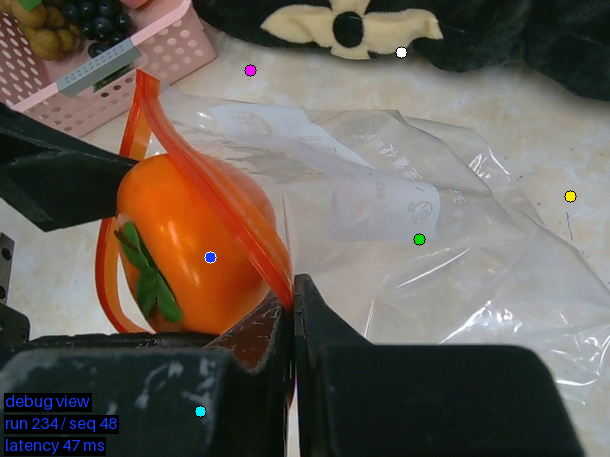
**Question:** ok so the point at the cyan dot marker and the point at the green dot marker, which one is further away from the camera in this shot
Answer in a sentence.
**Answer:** Measured from the camera, the farther of the point at the cyan dot marker and the point at the green dot marker is the point at the green dot marker.

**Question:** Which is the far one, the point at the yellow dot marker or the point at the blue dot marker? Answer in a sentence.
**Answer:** Of the point at the yellow dot marker and the point at the blue dot marker, the more remote from the camera is the point at the yellow dot marker.

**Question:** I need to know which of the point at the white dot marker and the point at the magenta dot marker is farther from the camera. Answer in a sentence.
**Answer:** When the point at the white dot marker and the point at the magenta dot marker are compared by camera distance, the farther is the point at the magenta dot marker.

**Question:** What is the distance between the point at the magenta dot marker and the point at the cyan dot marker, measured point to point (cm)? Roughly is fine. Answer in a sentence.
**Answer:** As the crow flies, the point at the magenta dot marker to the point at the cyan dot marker is 41 centimetres.

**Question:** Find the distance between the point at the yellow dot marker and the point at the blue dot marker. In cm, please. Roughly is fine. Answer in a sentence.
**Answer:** Taking depth into account, the point at the yellow dot marker and the point at the blue dot marker are 32 centimetres apart.

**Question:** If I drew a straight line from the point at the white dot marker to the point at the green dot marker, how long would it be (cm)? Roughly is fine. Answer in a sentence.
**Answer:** A string stretched from the point at the white dot marker to the point at the green dot marker would measure 17 centimetres.

